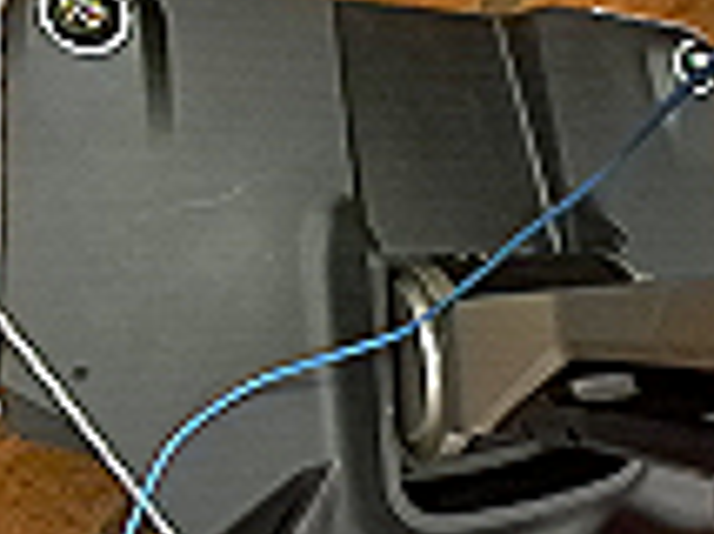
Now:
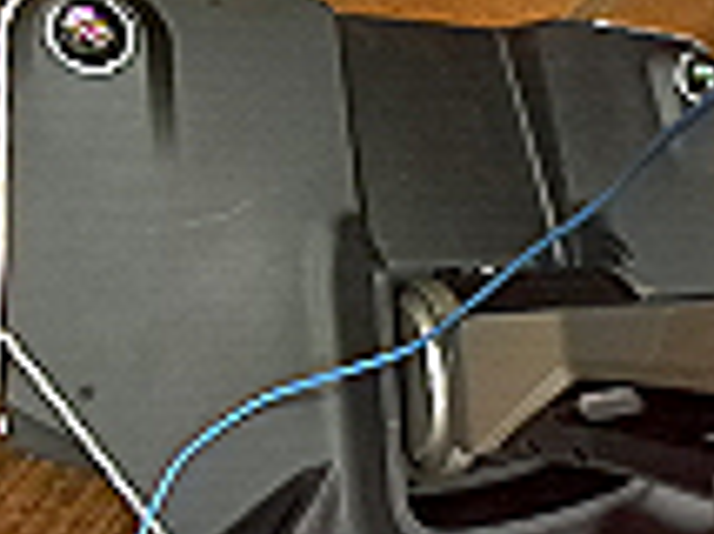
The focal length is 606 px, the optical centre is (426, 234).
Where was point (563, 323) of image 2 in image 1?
[557, 303]
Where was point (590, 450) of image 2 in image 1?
[583, 430]
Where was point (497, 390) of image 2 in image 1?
[490, 368]
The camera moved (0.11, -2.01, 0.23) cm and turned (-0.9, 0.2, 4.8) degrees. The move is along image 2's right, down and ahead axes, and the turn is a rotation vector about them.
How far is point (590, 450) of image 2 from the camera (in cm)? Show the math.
Match in image 1: (583, 430)
Lens distortion: small
With the camera's turn undone = (583, 430) rotated by (0.9, -0.2, -4.8) degrees = (595, 406)
Disparity in y = 406 − 450 = -44 px
Pixels from centre = 406 − 234 = 172 px
Depth = (focal length × move down − pixels from centre × move ahead) / disparity = (606 × (-2.01) − 172 × 0.23) / (-44) = (-1218.06 − 39.56) / (-44) = -1257.62 / (-44) = 28.6 cm
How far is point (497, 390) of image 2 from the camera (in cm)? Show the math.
Match in image 1: (490, 368)
Lens distortion: small
With the camera's turn undone = (490, 368) rotated by (0.9, -0.2, -4.8) degrees = (498, 352)
Disparity in y = 352 − 390 = -38 px
Pixels from centre = 352 − 234 = 118 px
Depth = (focal length × move down − pixels from centre × move ahead) / disparity = (606 × (-2.01) − 118 × 0.23) / (-38) = (-1218.06 − 27.14) / (-38) = -1245.2 / (-38) = 32.8 cm
